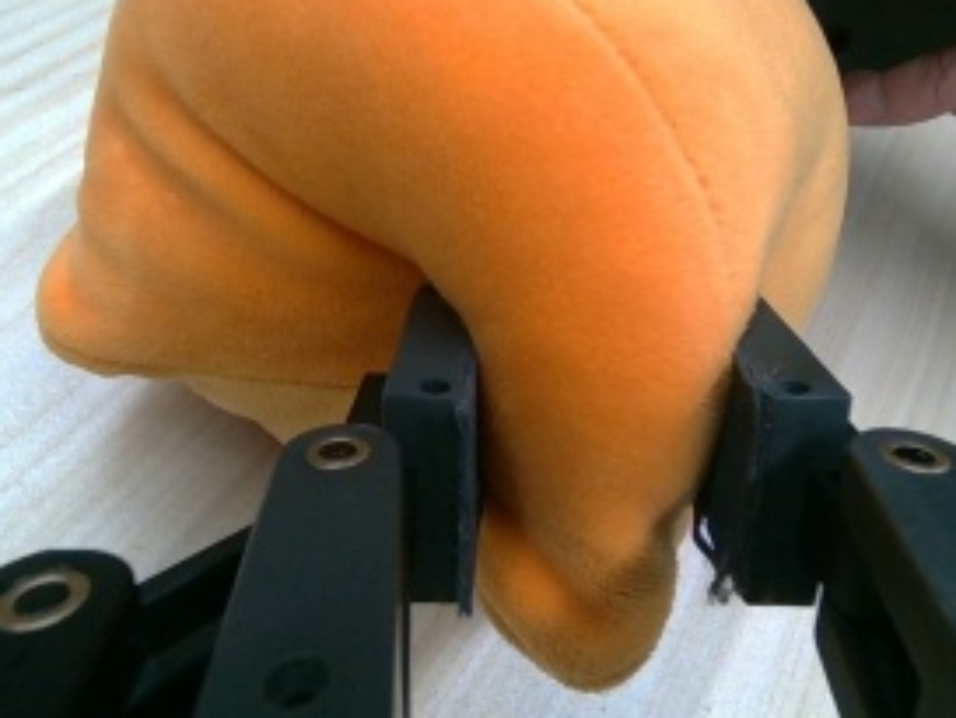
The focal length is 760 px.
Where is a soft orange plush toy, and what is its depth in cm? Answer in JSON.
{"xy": [470, 82], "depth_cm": 6.9}
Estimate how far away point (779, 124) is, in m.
0.077
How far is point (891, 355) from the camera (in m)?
0.219
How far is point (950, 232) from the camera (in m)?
0.261
